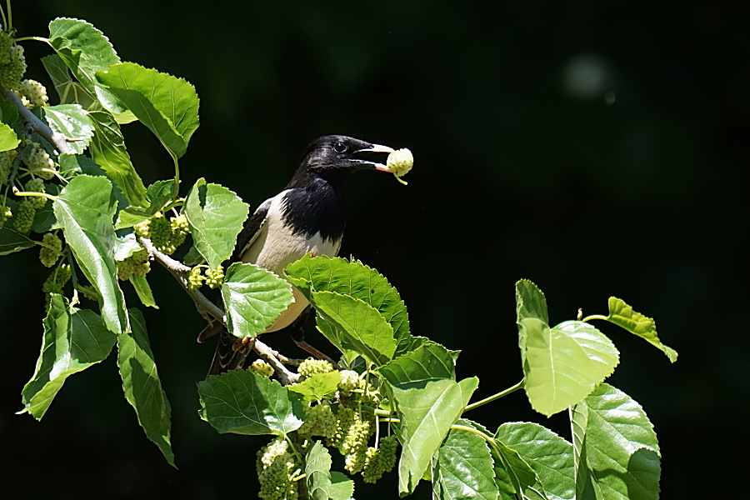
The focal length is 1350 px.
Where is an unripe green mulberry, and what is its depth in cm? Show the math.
Pixel: (380, 459)
Opposite edges: (365, 482), (395, 436)
Apparent size = √((395 − 365)² + (482 − 436)²) = 55 px
True size ≈ 3.0 cm
Depth = focal length × true size / apparent size = 1350 × 3.0 / 55 = 73.6 cm
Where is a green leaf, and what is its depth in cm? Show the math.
Pixel: (144, 384)
Opposite edges: (129, 311), (172, 466)
Apparent size = √((172 − 129)² + (466 − 311)²) = 161 px
True size ≈ 8.7 cm
Depth = focal length × true size / apparent size = 1350 × 8.7 / 161 = 73.0 cm
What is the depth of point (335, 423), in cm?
74.6
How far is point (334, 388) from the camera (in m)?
0.745
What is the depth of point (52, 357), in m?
0.708
